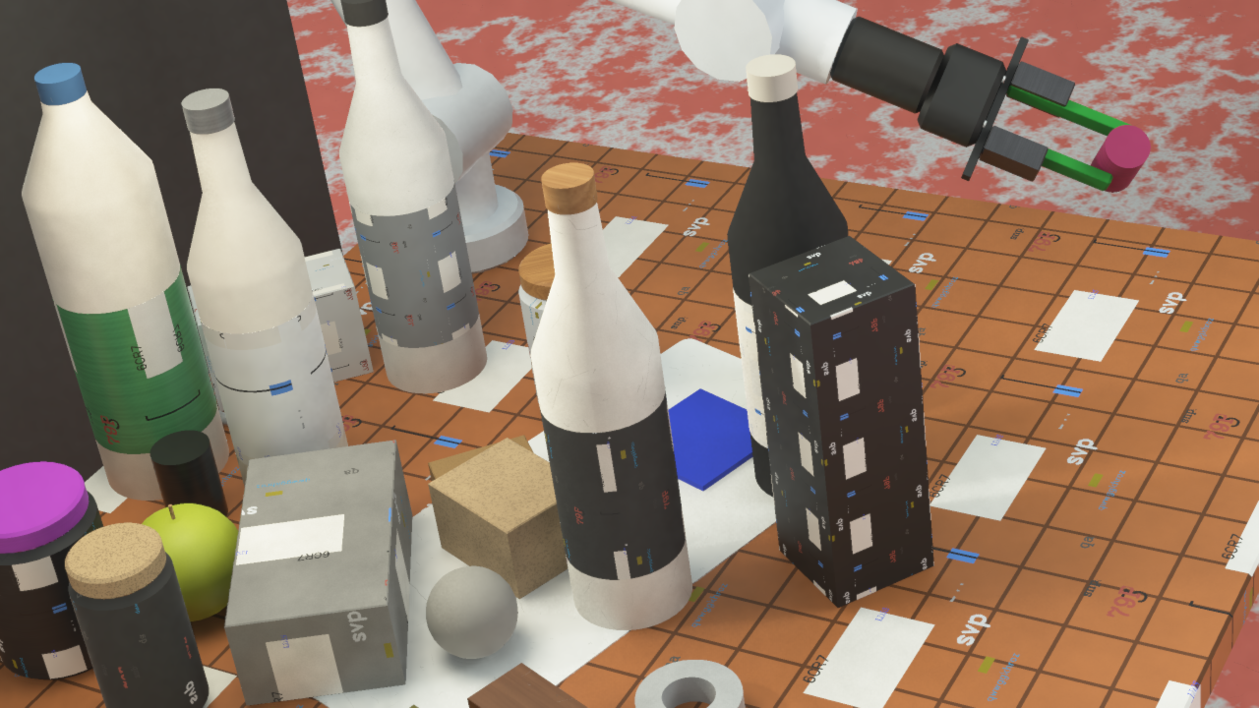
Operator: How wide does the hand have to open to take the box at pixel x=844, y=418?
[A] 0.10 m
[B] 0.05 m
Robot: A
Operator: how far away is the ball from the camera in this shot
[A] 4.24 m
[B] 1.39 m
[C] 7.41 m
[D] 2.43 m
Robot: B
Operator: How wide is the ball from the gripper's point of view?
[A] 0.06 m
[B] 0.10 m
Robot: A
Operator: Need the box at pixel x=844, y=418's length.
[A] 0.13 m
[B] 0.08 m
[C] 0.38 m
[D] 0.22 m
Robot: D
Operator: How far back from the lens is the bottle at pixel x=407, y=218?
[A] 5.53 m
[B] 1.61 m
[C] 2.98 m
[D] 0.87 m
Robot: B
